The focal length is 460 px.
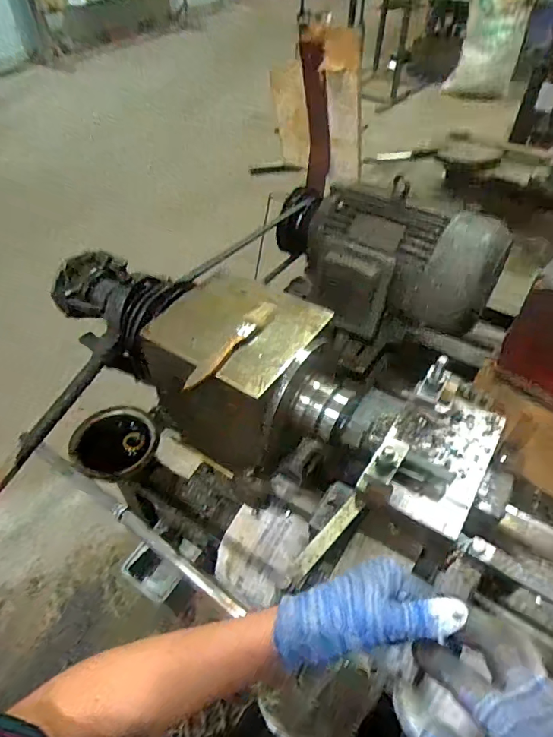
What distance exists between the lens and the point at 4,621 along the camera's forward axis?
1254 millimetres

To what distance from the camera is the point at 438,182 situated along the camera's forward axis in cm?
137.5

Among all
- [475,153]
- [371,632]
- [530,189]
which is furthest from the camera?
[475,153]

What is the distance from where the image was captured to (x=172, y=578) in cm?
70.6

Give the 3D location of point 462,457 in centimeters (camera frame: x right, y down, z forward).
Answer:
(21.5, 10.2, 53.2)

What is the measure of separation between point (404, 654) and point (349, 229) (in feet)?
2.008

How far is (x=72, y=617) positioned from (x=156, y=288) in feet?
3.563

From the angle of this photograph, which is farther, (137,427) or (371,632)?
(137,427)

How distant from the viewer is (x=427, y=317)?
0.732 metres

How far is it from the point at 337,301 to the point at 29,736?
24.64 inches

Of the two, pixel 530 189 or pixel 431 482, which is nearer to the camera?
pixel 431 482

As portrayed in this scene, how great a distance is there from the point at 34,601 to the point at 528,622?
1.306m

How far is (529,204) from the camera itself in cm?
117.5

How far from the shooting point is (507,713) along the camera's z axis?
268 mm

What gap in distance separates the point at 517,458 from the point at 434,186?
37.95 inches

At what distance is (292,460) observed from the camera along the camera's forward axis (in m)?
0.639

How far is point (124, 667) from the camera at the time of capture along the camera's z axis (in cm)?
33.1

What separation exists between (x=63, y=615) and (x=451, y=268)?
1329mm

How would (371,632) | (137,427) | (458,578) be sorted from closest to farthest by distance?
(371,632)
(458,578)
(137,427)

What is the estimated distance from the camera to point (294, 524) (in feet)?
2.122

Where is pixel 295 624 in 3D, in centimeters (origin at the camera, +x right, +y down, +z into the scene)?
(1.4, 18.0, 32.4)

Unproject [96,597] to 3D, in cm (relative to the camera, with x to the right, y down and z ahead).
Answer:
(-51.6, 65.8, 132.6)
